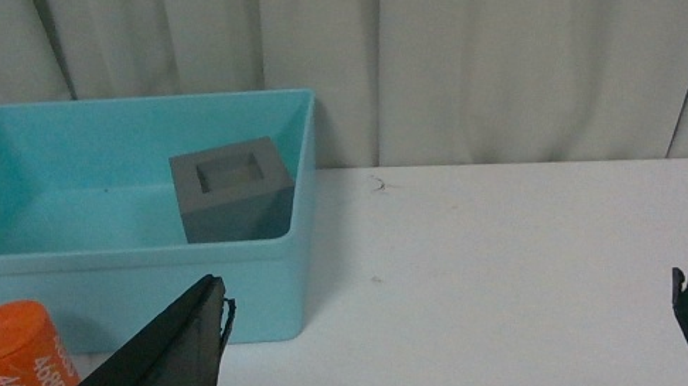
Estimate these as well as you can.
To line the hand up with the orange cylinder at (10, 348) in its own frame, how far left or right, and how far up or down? 8.7in to the left, 7.2in down
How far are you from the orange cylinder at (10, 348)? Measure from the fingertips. 12.6in
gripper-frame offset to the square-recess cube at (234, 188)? 5.0in to the left, 7.0in down, 11.6in forward
